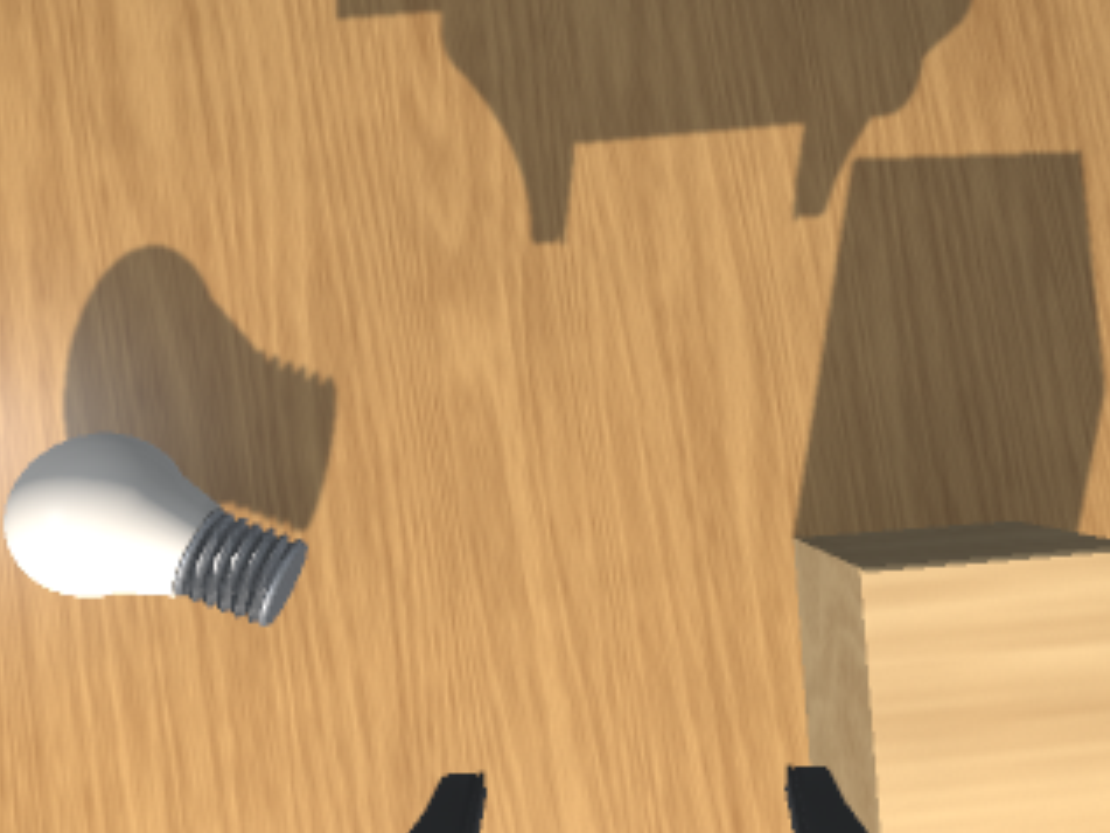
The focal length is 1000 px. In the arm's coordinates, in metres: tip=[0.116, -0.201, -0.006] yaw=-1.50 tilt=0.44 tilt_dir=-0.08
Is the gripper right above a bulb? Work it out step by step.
Bulb: at (141, 530)
Spot straight below the gripper: (615, 681)
Offset right in the image ≈ -0.083 m
Offset up in the image ≈ 0.033 m
Image right, in the arm's axes = (cos(yaw), sin(yaw)) = (cos(-1.50), sin(-1.50)) = (0.071, -0.997)
Image up, in the arm's axes = (-sin(yaw), cos(yaw)) = (0.997, 0.071)
Move = offset right · image right + offset up · image up = -0.083 · (0.071, -0.997) + 0.033 · (0.997, 0.071) = (0.027, 0.085) m
Target = tip + move = (0.116, -0.201) + (0.027, 0.085) = (0.143, -0.116) m
Distance to move = √(0.027² + 0.085²) = 0.089 m
Lined up (within 0.02 m)? 0.089 ≥ 0.02, so no
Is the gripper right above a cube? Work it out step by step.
Cube: at (985, 694)
Spot straight below the gripper: (615, 681)
Offset right in the image ≈ 0.057 m
Offset up in the image ≈ 0.008 m
Image right, in the arm's axes = (cos(yaw), sin(yaw)) = (cos(-1.50), sin(-1.50)) = (0.071, -0.997)
Image up, in the arm's axes = (-sin(yaw), cos(yaw)) = (0.997, 0.071)
Move = offset right · image right + offset up · image up = 0.057 · (0.071, -0.997) + 0.008 · (0.997, 0.071) = (0.012, -0.056) m
Target = tip + move = (0.116, -0.201) + (0.012, -0.056) = (0.128, -0.257) m
Distance to move = √(0.012² + (-0.056)²) = 0.057 m
Lined up (within 0.02 m)? 0.057 ≥ 0.02, so no
